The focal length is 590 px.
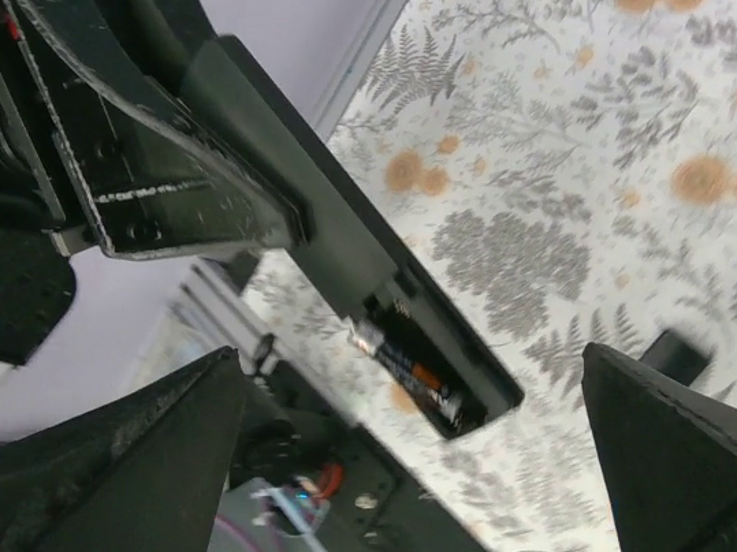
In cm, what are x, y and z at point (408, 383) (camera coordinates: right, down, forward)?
(1.3, 3.5, 19.1)

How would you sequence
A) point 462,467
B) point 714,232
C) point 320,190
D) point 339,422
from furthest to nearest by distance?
point 339,422, point 462,467, point 714,232, point 320,190

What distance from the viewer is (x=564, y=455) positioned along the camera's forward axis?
44.8cm

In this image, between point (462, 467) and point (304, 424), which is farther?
point (304, 424)

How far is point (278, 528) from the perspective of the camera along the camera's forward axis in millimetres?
607

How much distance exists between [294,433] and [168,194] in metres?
0.332

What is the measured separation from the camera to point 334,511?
564 millimetres

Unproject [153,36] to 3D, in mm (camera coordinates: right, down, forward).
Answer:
(-76, -86, 219)

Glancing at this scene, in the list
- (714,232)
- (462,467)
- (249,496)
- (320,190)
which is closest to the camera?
(320,190)

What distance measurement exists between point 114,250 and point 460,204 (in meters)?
0.384

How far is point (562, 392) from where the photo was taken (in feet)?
1.506

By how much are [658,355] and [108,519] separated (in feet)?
1.351

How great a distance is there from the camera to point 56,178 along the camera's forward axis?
220 millimetres

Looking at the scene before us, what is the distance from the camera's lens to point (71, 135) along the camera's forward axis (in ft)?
0.680

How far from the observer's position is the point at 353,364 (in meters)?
0.593

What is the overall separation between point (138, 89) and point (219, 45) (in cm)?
3.2

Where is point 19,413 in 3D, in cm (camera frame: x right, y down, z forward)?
(-41.4, 16.4, 73.2)

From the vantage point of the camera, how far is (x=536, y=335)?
1.581ft

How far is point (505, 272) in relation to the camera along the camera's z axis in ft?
1.678

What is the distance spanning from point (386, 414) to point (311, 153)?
0.413 meters

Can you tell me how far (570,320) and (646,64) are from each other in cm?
22.0

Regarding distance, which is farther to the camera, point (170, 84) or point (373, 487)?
point (373, 487)

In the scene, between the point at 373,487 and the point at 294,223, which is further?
the point at 373,487
